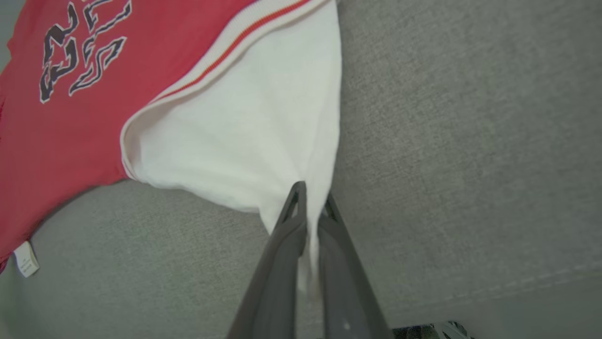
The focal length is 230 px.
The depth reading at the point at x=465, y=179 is 3.5 in.
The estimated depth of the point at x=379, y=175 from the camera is 3.9 in.
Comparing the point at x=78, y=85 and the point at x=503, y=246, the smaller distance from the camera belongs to the point at x=503, y=246.
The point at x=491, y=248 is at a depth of 3.4 in.
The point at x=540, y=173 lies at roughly 3.1 in from the camera.
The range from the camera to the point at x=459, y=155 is 3.5 in.
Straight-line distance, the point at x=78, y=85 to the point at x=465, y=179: 10.1 in.
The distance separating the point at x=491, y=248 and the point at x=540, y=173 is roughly 1.3 in.
